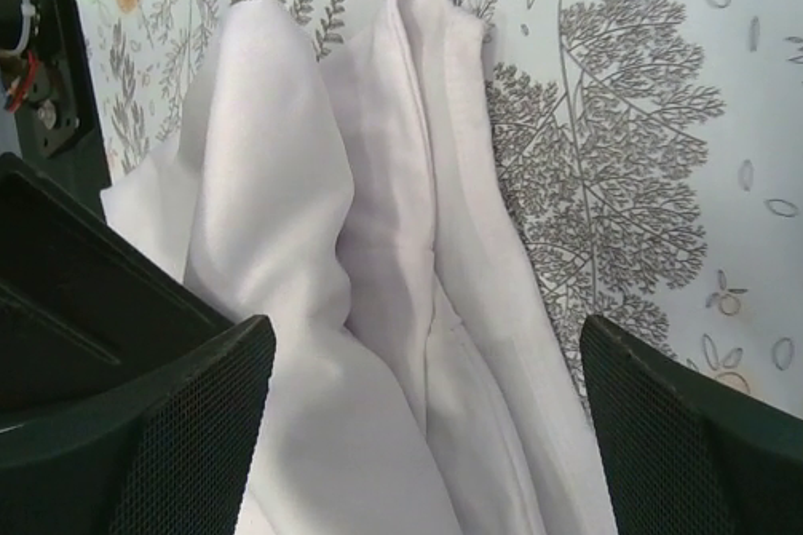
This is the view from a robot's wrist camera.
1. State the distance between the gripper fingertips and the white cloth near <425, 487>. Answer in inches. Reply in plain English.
The gap from the gripper tips to the white cloth near <425, 487> is around 3.1 inches.
